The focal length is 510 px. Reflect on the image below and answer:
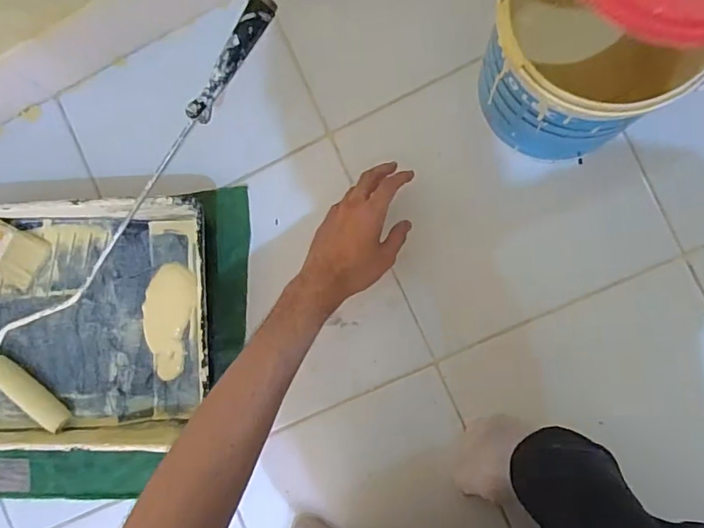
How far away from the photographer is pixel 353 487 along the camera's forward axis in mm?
603

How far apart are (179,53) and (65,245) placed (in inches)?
11.06

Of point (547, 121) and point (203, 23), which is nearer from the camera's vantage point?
point (547, 121)

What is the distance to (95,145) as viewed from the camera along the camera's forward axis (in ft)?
2.151

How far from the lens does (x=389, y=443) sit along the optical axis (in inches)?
23.42

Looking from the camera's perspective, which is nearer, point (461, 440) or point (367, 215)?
point (367, 215)

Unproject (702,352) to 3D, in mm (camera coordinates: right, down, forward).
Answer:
(386, 99, 556)

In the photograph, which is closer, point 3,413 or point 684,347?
point 684,347

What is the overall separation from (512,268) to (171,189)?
0.436 m

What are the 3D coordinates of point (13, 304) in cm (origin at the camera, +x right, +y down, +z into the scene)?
(-41.4, 5.1, 61.6)

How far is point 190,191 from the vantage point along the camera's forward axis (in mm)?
598

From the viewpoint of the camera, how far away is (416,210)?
2.163 feet

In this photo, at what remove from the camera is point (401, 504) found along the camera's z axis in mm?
588

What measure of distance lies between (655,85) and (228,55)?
1.392 feet

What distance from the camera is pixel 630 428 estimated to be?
55.6cm

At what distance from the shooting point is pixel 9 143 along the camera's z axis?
0.658m

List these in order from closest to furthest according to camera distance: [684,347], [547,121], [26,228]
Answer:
1. [547,121]
2. [684,347]
3. [26,228]

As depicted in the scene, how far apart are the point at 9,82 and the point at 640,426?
33.34 inches

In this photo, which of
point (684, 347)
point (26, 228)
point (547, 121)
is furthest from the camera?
point (26, 228)

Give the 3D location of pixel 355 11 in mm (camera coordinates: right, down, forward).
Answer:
(4, -308, 634)

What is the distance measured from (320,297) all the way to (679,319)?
16.09 inches

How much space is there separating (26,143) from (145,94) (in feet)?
0.542

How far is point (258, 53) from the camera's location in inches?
24.92
